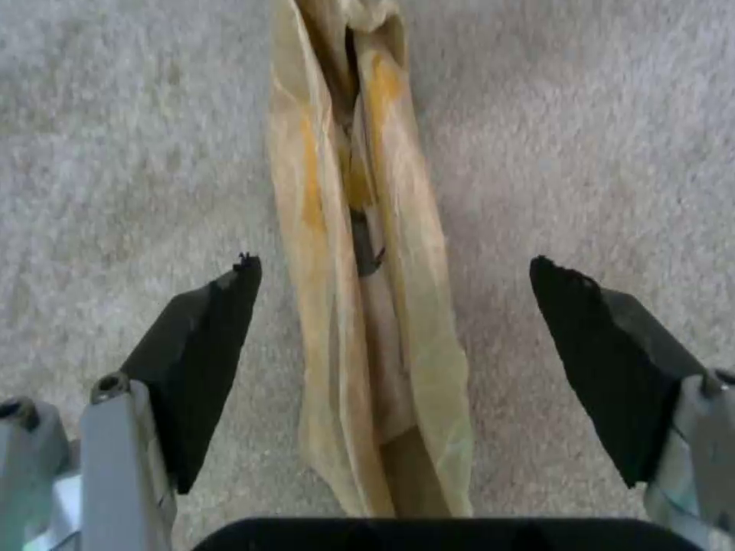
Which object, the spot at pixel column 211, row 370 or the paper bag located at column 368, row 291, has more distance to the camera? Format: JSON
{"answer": "paper bag located at column 368, row 291"}
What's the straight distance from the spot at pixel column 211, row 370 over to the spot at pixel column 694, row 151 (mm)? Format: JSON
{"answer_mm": 233}
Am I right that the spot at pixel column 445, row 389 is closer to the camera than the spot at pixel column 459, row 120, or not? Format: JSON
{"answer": true}
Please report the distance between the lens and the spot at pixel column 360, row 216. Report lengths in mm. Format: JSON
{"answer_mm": 152}
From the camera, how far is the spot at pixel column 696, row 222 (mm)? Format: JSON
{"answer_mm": 184}
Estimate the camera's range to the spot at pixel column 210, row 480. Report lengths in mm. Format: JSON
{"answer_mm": 182}
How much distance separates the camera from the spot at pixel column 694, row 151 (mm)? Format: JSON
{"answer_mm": 186}
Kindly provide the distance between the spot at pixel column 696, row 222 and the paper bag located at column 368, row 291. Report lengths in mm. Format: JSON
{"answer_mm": 169}
